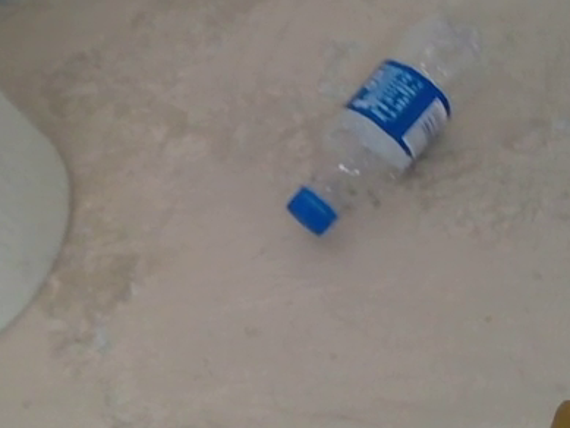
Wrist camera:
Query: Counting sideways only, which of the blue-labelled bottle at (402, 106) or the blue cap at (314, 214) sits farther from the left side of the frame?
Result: The blue-labelled bottle.
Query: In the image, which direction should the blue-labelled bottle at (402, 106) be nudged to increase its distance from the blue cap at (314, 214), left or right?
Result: Right.
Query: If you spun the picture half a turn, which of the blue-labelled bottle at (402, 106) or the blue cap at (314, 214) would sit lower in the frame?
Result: The blue-labelled bottle.
